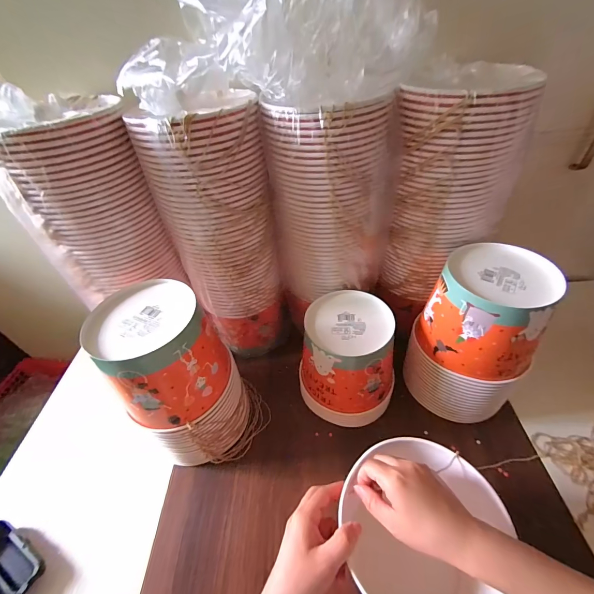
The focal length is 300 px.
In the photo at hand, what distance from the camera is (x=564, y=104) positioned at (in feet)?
1.732

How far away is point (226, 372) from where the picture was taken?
43.7 centimetres

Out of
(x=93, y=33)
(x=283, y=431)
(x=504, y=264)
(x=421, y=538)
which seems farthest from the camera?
(x=93, y=33)

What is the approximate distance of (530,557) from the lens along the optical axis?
0.807ft

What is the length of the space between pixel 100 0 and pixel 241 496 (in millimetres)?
914

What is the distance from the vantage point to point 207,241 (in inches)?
16.54

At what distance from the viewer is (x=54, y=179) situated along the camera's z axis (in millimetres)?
350

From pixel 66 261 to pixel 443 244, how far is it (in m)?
0.541

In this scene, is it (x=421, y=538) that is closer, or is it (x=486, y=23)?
(x=421, y=538)

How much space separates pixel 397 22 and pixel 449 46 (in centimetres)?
27.4

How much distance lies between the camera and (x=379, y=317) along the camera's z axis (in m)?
0.457

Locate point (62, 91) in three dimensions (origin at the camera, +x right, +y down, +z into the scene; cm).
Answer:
(-42.2, -36.9, 54.5)

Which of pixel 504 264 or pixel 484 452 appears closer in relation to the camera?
pixel 504 264

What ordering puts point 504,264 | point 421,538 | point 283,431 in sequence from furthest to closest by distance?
point 283,431 → point 504,264 → point 421,538

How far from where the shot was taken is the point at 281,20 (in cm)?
27.8

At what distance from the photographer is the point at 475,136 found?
342mm

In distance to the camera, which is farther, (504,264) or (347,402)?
(347,402)

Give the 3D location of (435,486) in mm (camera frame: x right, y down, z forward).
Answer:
(134, 184, 294)

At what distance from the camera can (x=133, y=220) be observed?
42.4 centimetres

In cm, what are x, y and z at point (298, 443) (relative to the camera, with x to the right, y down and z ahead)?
(0.2, 24.0, 49.8)

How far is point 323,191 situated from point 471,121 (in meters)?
0.178

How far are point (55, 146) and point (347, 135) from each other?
12.80 inches

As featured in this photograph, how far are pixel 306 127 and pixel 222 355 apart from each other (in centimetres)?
30.8
